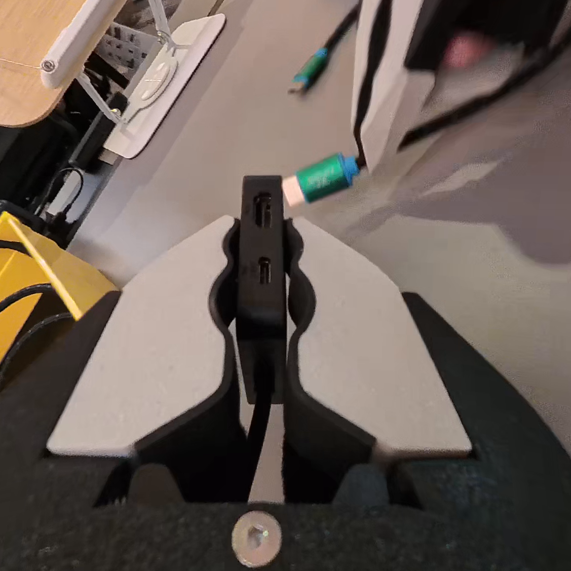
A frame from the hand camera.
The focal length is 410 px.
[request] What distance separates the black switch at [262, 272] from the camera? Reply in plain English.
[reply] The camera is separated from the black switch at [262, 272] by 0.112 metres.
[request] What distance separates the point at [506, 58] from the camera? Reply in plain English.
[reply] The camera is separated from the point at [506, 58] by 0.172 metres.
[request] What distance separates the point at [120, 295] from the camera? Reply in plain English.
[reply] The camera is separated from the point at [120, 295] by 0.092 metres.
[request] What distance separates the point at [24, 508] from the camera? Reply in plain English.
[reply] The camera is separated from the point at [24, 508] by 0.056 metres.
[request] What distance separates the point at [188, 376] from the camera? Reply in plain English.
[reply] The camera is separated from the point at [188, 376] by 0.075 metres.
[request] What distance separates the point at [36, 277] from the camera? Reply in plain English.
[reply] The camera is separated from the point at [36, 277] by 0.409 metres.
